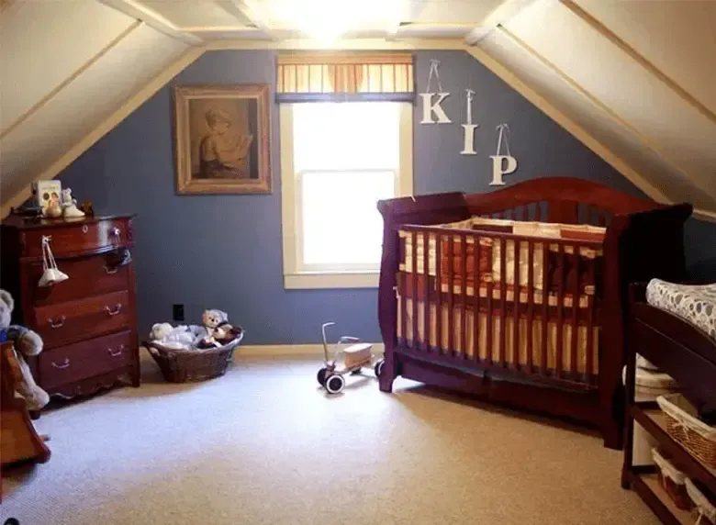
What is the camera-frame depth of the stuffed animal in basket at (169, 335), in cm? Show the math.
Opposite edges: (148, 334), (195, 336)
True size across the view ≈ 25.2 cm
Size in the image = √((195 - 148)² + (336 - 334)²) = 47 px
Focal length ≈ 790 px
Distance = focal length × true size / size in the image = 790 × 25.2 / 47 = 423.6 cm
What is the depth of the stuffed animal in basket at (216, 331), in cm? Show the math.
Opposite edges: (216, 309), (216, 347)
True size across the view ≈ 21.6 cm
Size in the image = 347 - 309 = 38 px
Distance = focal length × true size / size in the image = 790 × 21.6 / 38 = 449.1 cm
